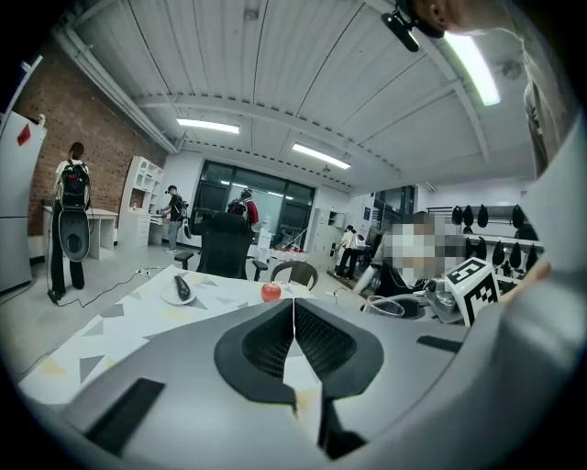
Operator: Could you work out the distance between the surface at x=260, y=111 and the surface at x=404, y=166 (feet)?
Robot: about 10.1 feet
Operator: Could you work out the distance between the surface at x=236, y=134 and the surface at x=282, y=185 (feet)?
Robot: about 6.6 feet
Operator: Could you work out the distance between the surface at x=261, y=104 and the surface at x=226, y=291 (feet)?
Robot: about 8.4 feet
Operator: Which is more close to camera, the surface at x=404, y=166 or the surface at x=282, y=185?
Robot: the surface at x=404, y=166
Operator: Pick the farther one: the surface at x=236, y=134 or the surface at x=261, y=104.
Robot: the surface at x=236, y=134
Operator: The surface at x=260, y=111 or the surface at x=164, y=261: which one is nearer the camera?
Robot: the surface at x=260, y=111
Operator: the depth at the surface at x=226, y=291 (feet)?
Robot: about 1.7 feet
